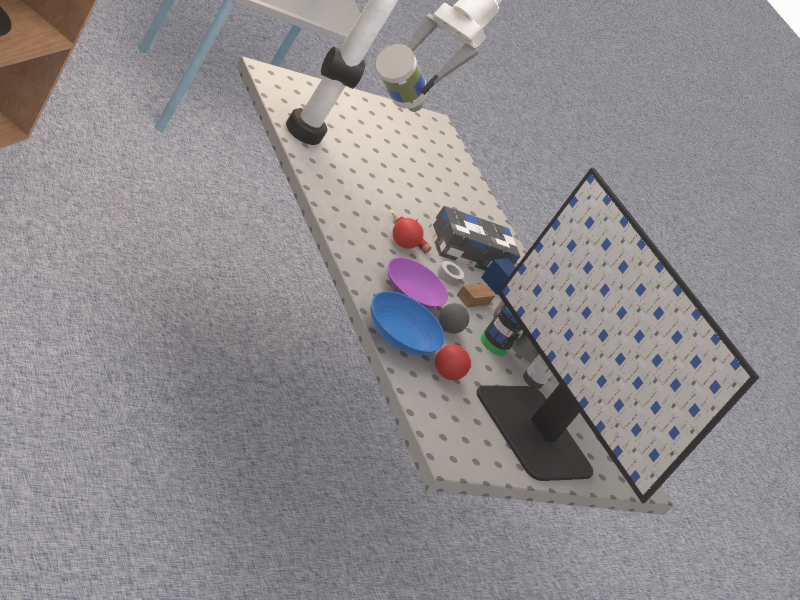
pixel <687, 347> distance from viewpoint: 2.5 m.
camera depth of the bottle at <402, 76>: 2.6 m.
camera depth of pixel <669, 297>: 2.5 m.
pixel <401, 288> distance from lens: 2.9 m.
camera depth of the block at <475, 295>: 2.9 m.
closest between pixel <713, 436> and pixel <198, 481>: Pixel <198, 481>.
